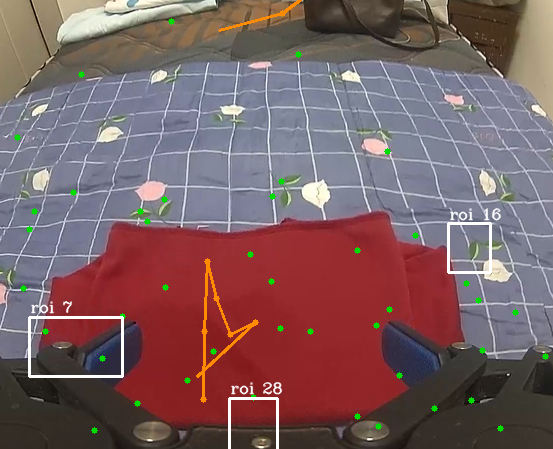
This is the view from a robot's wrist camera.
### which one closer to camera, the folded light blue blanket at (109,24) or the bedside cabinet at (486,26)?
the folded light blue blanket

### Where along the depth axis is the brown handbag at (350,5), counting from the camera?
35.8 inches

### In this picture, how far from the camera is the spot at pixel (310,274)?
17.2 inches

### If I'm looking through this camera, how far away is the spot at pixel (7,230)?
20.8 inches

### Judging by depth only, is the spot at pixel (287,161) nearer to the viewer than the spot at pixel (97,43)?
yes

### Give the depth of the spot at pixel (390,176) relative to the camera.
22.0 inches

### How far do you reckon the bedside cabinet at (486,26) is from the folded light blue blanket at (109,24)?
66.3 inches

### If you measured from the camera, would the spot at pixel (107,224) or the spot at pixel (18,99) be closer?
the spot at pixel (107,224)

